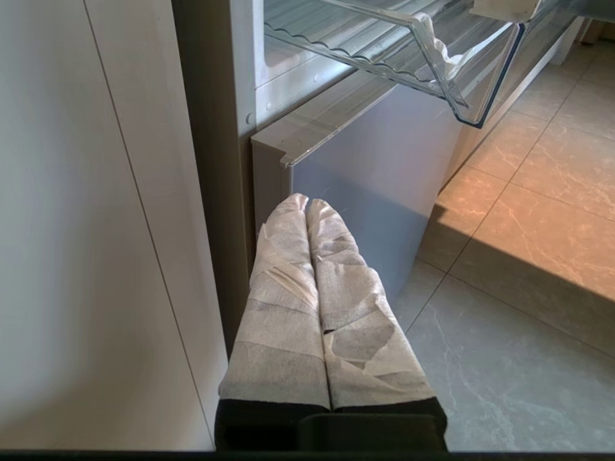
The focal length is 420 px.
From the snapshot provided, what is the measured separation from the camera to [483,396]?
1086mm

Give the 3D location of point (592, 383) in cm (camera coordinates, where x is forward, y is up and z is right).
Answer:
(113.3, -39.6, 73.2)

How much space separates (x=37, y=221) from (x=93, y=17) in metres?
0.13

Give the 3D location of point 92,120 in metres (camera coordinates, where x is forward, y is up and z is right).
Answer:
(0.255, 0.072, -0.139)

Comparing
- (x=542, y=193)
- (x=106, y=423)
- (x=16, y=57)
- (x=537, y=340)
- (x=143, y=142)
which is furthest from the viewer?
(x=542, y=193)

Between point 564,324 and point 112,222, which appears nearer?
point 112,222

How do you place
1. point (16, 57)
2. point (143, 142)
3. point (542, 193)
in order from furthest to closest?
point (542, 193) → point (143, 142) → point (16, 57)

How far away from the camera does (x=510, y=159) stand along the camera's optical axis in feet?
5.99

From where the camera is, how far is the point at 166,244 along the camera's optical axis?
37.9cm

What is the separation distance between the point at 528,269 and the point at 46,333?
141.8cm

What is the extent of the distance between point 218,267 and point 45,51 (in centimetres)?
32.8

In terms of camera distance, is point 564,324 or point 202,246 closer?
point 202,246

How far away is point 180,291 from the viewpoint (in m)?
0.43

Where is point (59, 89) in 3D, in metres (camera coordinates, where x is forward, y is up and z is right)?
(0.227, 0.082, -0.144)

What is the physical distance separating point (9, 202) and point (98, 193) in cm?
6.0

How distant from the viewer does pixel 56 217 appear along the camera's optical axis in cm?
26.4

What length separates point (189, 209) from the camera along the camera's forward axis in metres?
0.39

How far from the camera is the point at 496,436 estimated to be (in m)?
1.02

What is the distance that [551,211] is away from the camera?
160.3 cm

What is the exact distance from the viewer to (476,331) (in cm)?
121.8

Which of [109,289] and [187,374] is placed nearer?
[109,289]

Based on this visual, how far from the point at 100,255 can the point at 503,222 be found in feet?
4.93

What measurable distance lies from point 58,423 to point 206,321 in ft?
0.64
